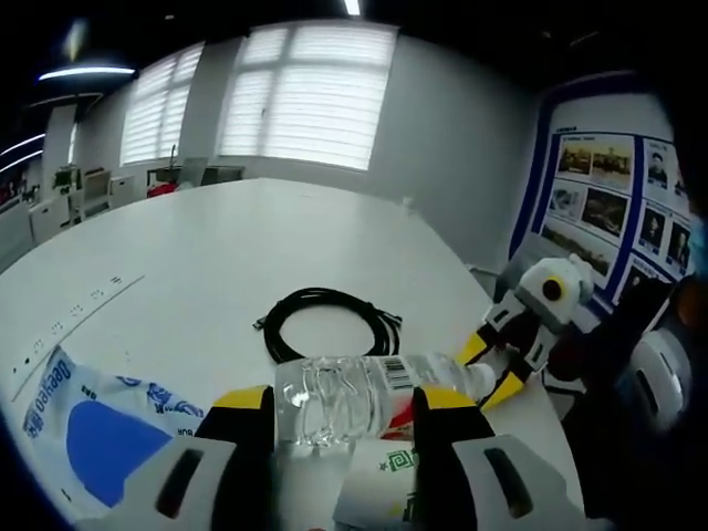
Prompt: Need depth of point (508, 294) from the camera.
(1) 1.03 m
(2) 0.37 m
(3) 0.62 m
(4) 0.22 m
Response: 4

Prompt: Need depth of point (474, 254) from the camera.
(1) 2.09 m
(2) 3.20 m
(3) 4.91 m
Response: 1

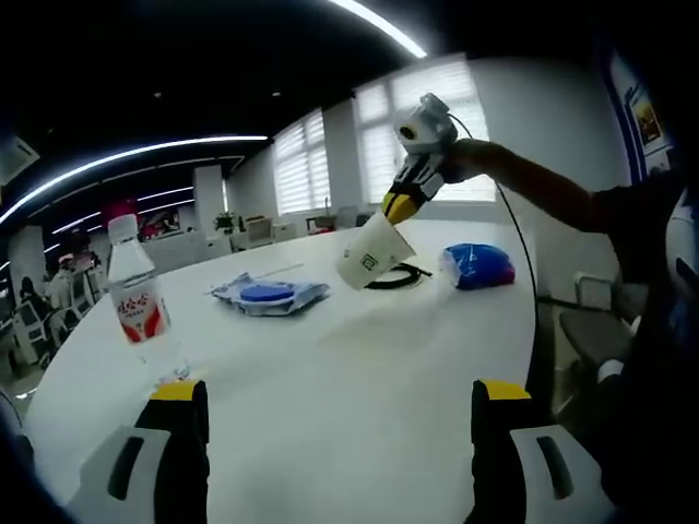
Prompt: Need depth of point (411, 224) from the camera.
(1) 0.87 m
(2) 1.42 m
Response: 2

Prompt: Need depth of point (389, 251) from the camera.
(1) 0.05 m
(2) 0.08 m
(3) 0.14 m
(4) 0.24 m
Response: 4

